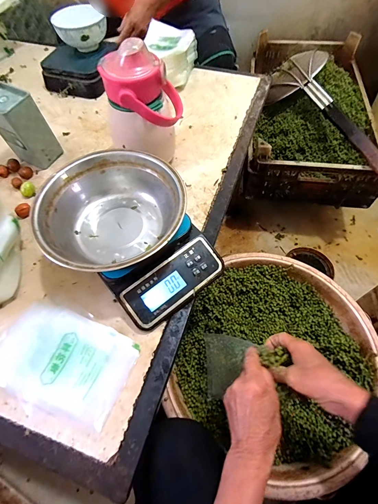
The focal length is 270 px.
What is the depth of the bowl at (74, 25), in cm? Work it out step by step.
Opposite edges: (50, 23), (106, 23)
Actual span ≈ 13.0 cm
Span in the image = 106 − 50 = 56 px
Depth = focal length × actual span / span in the image = 270 × 13.0 / 56 = 62.7 cm
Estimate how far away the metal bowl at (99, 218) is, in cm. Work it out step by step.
Opposite edges: (31, 210), (186, 210)
Actual span ≈ 20.8 cm
Span in the image = 186 − 31 = 155 px
Depth = focal length × actual span / span in the image = 270 × 20.8 / 155 = 36.2 cm
